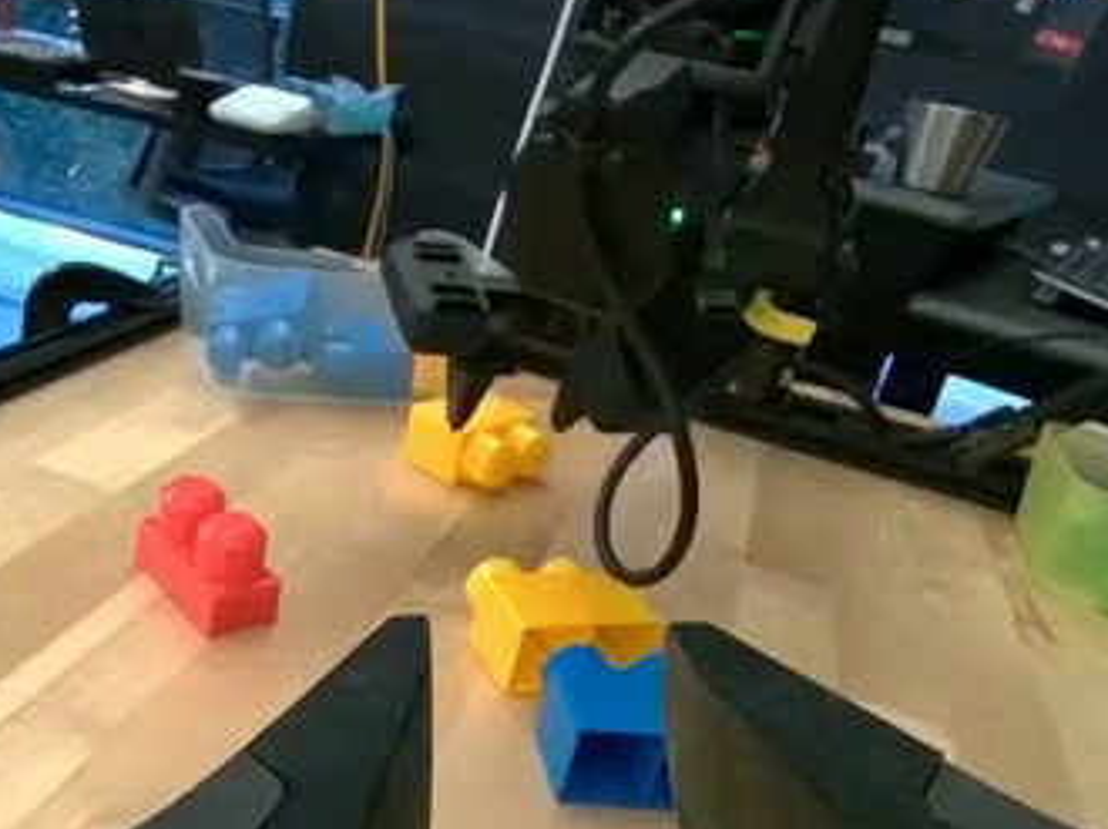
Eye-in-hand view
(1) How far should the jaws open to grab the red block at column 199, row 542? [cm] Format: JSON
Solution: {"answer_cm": 4.6}
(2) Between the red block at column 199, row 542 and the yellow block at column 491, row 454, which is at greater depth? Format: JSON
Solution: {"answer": "yellow block"}
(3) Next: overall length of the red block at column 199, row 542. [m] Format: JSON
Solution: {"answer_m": 0.066}
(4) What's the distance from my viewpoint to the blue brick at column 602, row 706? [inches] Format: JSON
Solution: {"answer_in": 14.5}
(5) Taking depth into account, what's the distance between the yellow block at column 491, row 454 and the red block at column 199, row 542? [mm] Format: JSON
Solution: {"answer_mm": 200}
